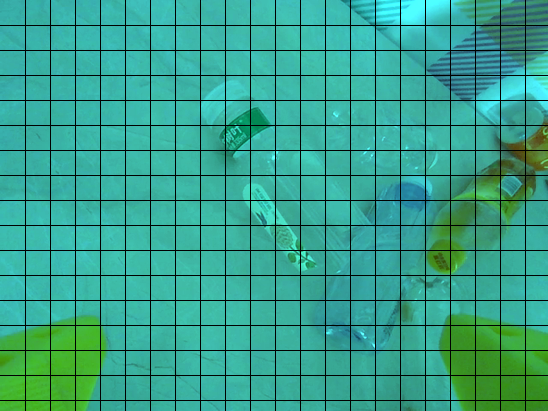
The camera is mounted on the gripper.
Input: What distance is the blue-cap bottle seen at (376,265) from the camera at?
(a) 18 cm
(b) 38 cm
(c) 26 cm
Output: c
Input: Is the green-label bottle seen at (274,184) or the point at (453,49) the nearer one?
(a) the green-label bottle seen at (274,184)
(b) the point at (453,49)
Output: a
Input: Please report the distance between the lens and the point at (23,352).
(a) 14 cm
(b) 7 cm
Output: b
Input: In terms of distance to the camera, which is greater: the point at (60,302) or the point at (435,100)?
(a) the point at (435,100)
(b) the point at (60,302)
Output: a
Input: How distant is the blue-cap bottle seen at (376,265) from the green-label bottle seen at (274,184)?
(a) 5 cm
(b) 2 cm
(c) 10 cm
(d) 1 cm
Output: c
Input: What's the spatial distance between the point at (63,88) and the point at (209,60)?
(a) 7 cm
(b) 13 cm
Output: b
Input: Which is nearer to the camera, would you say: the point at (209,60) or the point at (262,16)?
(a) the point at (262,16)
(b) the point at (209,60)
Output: b
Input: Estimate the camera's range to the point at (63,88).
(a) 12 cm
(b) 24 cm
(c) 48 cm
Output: b
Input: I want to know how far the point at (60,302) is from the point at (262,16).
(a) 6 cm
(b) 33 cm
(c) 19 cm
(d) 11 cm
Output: b
